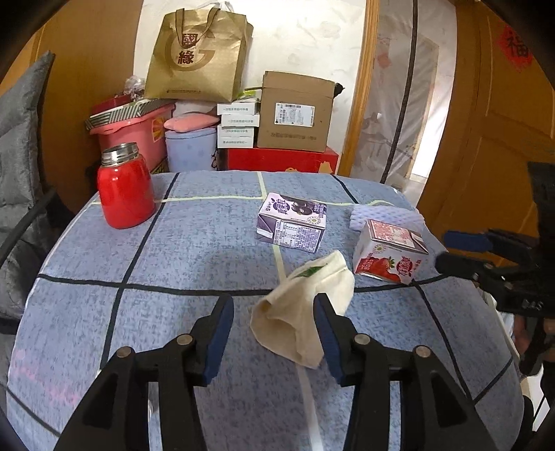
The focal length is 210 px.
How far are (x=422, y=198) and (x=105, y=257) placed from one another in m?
1.736

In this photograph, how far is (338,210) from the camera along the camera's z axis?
0.311 m

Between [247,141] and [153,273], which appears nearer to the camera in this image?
[153,273]

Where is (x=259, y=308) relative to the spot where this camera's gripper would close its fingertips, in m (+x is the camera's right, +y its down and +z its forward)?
(-0.010, 0.008, 0.002)

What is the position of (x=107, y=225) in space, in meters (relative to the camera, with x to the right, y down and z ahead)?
(-0.235, -0.024, 0.230)

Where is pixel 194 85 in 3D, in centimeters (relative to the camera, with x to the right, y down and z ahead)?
(-23.7, -46.0, 46.8)

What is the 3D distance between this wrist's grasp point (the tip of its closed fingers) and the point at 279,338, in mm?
37

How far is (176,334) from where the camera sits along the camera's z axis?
0.141 m

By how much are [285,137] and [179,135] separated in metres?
0.353

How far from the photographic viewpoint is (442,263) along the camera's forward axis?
0.129m

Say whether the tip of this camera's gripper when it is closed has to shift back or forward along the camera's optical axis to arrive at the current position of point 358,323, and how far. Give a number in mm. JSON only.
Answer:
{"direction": "forward", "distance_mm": 38}

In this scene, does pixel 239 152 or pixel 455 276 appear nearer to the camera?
pixel 455 276

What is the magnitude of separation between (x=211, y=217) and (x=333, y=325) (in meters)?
0.217

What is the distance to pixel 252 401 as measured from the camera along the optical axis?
0.112 m

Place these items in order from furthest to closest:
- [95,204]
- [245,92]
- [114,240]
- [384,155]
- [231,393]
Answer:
1. [384,155]
2. [245,92]
3. [95,204]
4. [114,240]
5. [231,393]

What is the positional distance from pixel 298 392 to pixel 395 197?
0.414m

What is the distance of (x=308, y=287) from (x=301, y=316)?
21 millimetres

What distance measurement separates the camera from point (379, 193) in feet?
1.254

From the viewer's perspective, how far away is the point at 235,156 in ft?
2.199

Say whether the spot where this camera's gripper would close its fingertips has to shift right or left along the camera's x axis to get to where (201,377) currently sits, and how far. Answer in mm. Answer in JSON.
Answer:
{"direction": "left", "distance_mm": 27}

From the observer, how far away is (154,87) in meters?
0.449

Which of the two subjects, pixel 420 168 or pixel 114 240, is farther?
pixel 420 168

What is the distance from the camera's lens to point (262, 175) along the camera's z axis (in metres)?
0.377

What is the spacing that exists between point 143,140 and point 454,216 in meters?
1.529

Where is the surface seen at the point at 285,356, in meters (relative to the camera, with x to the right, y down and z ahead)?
(0.007, 0.083, 0.139)

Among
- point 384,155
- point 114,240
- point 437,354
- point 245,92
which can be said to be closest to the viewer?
point 437,354

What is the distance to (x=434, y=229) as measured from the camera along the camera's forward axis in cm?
112.6
